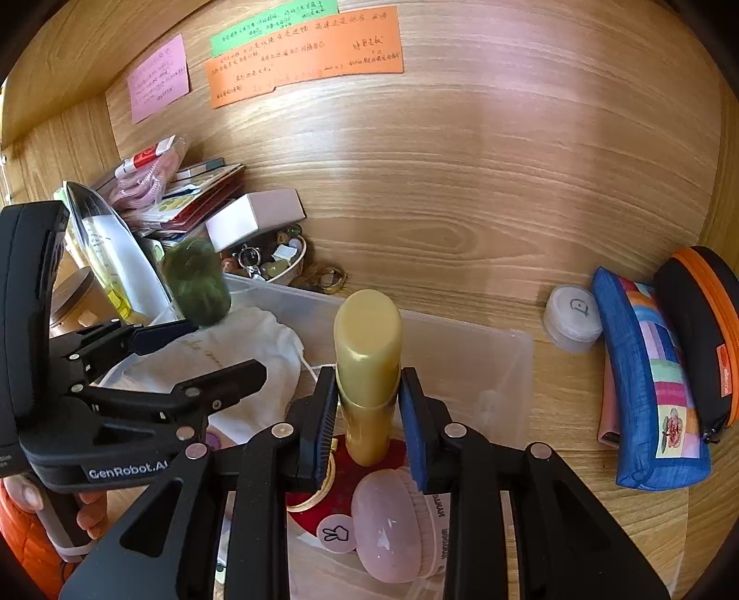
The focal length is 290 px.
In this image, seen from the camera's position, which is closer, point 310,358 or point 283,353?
point 283,353

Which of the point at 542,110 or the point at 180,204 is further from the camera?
the point at 180,204

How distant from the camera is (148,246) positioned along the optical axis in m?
0.23

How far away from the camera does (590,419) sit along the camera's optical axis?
16.2 centimetres

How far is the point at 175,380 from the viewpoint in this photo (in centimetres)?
13.6

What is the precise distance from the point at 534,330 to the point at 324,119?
275 mm

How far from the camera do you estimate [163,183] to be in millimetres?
215

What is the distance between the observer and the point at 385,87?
0.18 m

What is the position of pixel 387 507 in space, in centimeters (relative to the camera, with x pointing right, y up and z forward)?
(0.9, -8.2, 9.6)

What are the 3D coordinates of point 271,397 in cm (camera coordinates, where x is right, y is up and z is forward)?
(-5.8, -5.6, 16.4)

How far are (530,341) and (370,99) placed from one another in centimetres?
21.5

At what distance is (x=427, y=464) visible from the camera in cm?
6.8

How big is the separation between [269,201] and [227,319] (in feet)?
0.37

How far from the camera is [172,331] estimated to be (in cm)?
16.7

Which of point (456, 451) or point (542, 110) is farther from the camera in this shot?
point (542, 110)

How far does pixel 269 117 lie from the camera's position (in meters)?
0.22

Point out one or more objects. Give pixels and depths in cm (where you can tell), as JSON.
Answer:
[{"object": "blue patchwork pouch", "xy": [647, 379]}, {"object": "small white jar", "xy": [573, 319], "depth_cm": 20.5}, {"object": "upright yellow sunscreen bottle", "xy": [367, 342], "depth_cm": 9.4}, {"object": "trinket bowl", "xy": [282, 263], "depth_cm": 25.5}, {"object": "bin", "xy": [467, 326], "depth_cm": 15.2}, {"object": "pink oval brush", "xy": [388, 531], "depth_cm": 8.9}]

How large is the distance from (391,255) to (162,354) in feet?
0.74
